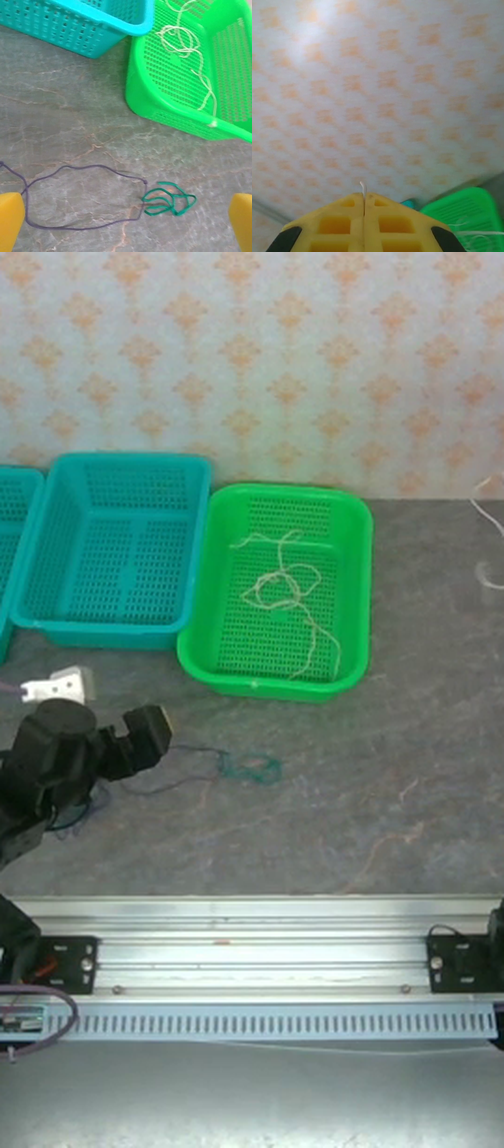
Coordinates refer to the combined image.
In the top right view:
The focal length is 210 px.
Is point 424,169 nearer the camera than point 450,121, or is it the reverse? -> point 450,121
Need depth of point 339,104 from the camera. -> 23.6 inches
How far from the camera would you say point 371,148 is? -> 26.6 inches
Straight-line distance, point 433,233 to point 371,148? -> 24.2 inches
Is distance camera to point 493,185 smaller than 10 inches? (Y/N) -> N
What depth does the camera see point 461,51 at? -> 19.5 inches
